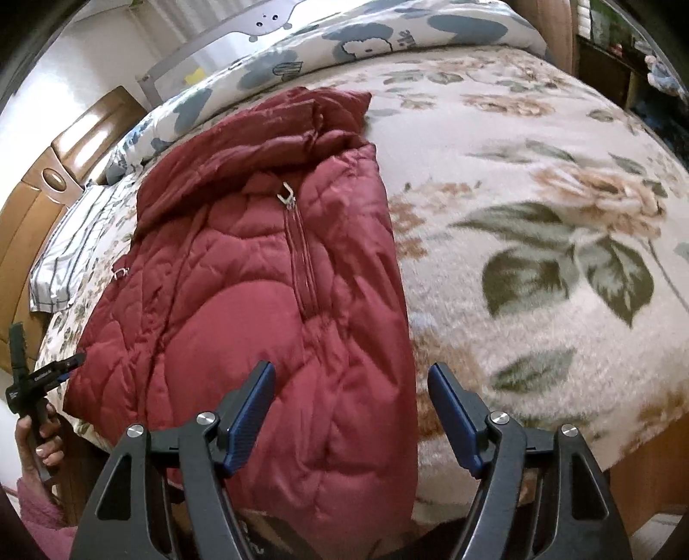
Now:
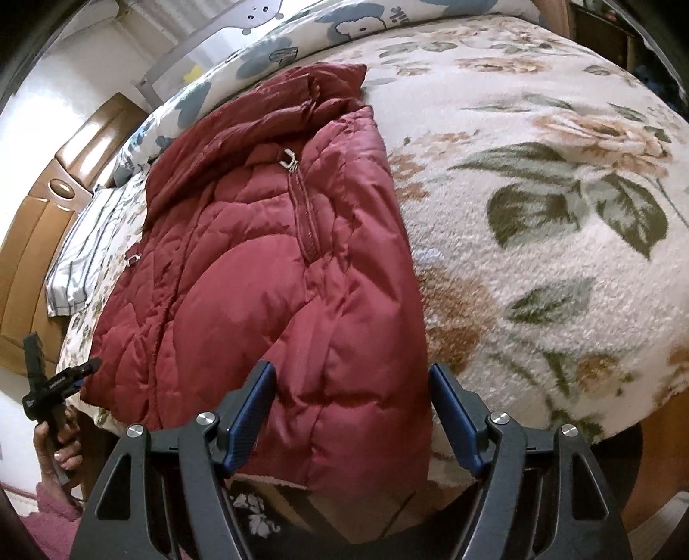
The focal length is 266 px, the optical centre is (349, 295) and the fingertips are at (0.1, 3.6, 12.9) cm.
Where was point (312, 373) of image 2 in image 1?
[314, 442]
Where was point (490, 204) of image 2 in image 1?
[486, 270]
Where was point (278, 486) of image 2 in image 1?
[268, 518]
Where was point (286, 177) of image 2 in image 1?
[283, 214]
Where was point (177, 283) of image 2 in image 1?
[168, 314]
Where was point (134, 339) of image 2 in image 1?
[122, 364]
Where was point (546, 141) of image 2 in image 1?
[547, 201]
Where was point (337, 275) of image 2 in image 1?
[337, 345]
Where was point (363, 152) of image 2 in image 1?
[366, 207]
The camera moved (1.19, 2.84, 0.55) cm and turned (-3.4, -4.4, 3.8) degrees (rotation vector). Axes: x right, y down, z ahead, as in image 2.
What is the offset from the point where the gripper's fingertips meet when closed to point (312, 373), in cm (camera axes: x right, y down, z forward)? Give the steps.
In image 1: (314, 442)
Lens distortion: too large to triangulate
Depth: about 11.7 cm
Right of the camera: about -1.7 cm
Down from the camera: about 3.6 cm
Offset = (right, down, depth) - fingertips = (-1.7, 3.6, 11.7) - (0.1, 3.6, 12.9) = (-1.8, 0.0, -1.2) cm
Between the fingers? yes
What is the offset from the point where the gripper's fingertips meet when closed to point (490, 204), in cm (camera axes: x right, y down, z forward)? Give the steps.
In image 1: (486, 270)
Lens distortion: too large to triangulate
Depth: about 15.9 cm
Right of the camera: about 9.8 cm
Down from the camera: about -6.3 cm
Offset = (right, down, depth) - fingertips = (9.8, -6.3, 15.9) - (0.1, 3.6, 12.9) = (9.7, -9.9, 3.0) cm
Between the fingers? no
